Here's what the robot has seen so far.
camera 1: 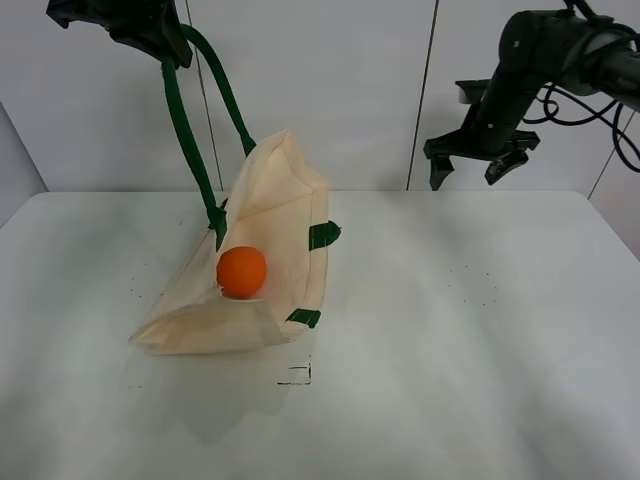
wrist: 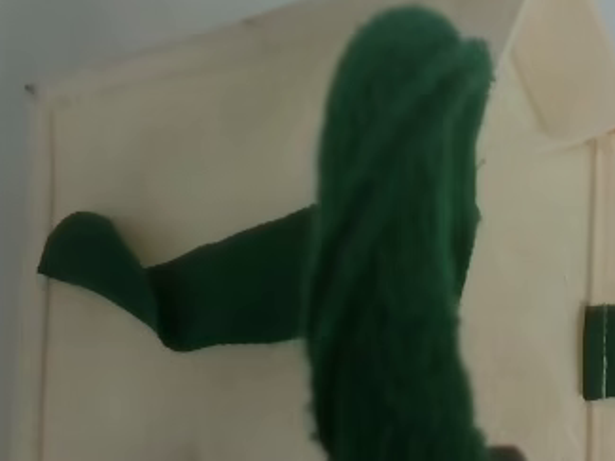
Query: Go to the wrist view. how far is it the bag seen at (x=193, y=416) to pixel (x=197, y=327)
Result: 0.034m
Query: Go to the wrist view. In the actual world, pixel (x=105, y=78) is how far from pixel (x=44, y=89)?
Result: 0.027m
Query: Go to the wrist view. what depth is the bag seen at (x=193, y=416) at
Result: 0.404m
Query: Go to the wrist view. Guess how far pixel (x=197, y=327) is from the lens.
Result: 0.392m
